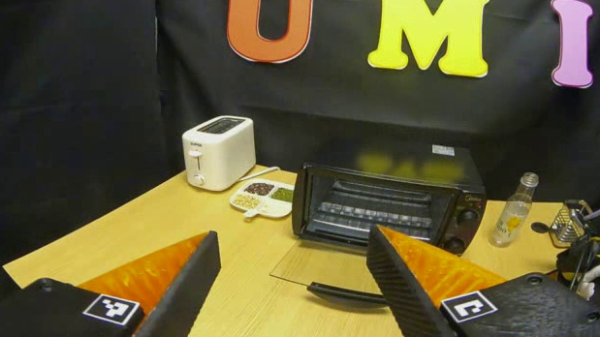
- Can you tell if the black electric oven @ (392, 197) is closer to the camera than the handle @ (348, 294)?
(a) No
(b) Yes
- (a)
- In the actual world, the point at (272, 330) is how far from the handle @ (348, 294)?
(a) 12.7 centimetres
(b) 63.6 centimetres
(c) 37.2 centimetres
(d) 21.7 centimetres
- (a)
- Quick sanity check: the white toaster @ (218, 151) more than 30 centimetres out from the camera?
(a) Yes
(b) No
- (a)
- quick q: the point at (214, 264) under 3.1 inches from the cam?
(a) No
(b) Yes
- (a)
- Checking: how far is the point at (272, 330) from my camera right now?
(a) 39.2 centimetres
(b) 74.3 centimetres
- (a)
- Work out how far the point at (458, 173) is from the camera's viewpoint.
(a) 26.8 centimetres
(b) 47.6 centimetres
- (b)
